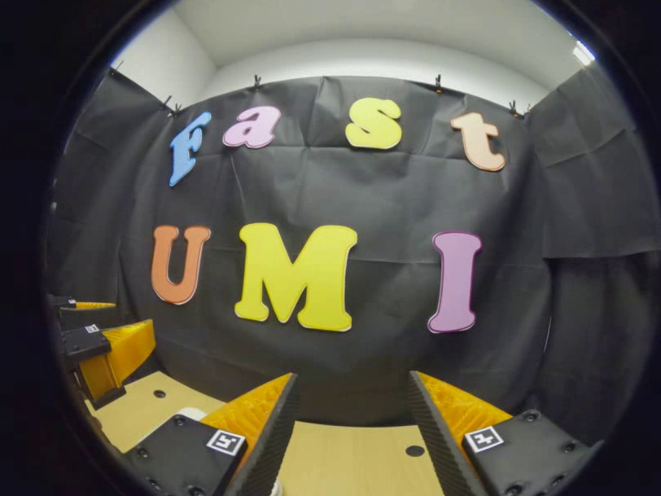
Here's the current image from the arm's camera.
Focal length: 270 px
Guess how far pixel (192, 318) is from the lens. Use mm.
774 millimeters

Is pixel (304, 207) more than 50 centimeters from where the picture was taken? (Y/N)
Y

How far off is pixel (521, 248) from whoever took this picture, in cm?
71.8 centimeters

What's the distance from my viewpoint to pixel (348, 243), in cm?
73.6 centimeters

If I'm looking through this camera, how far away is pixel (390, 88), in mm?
826 millimeters

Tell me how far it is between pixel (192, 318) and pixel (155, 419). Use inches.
16.4 inches

